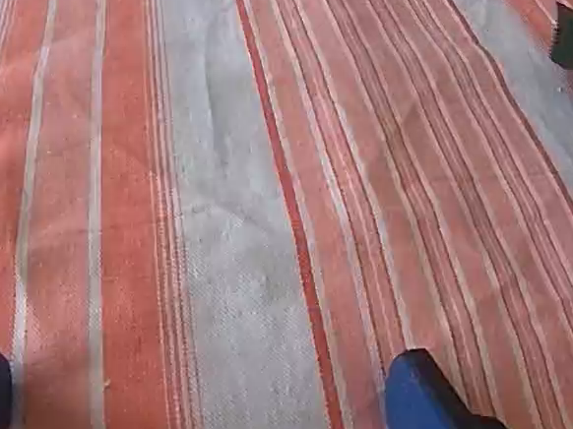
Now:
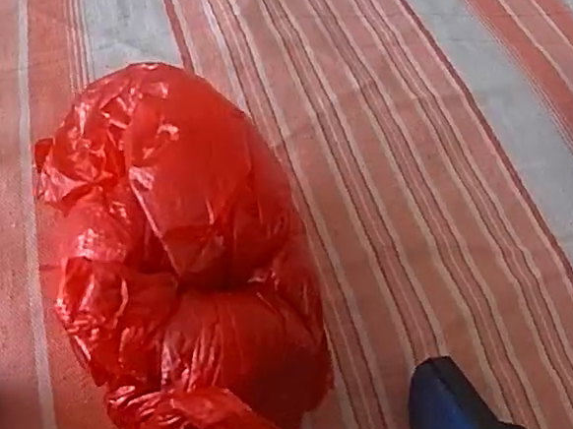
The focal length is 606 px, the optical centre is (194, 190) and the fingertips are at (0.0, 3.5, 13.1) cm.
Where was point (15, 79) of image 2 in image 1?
[84, 245]
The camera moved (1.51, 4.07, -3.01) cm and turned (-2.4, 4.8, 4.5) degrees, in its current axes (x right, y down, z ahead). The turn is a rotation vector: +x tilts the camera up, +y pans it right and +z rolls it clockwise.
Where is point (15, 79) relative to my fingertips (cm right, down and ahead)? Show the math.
In image 1: (84, 245)
Lens distortion: small
Without the rotation = (84, 245) rotated by (2.4, -4.8, -4.5) degrees = (35, 231)
Shift in y = 231 - 79 = 152 px
Pixels from centre = 231 - 190 = 41 px
Depth = (focal length * move down - pixels from centre * move ahead) / shift = (606 * 4.07 - 41 * (-3.01)) / 152 = (2466.42 - (-123.41)) / 152 = 2589.83 / 152 = 17.0 cm
Right of the camera ~ -5.2 cm
Down from the camera ~ -3.3 cm
Offset = (right, down, depth) - fingertips = (-5.2, -3.3, 17.0) - (0.0, 3.5, 13.1) = (-5.2, -6.8, 3.9) cm
Between the fingers? no
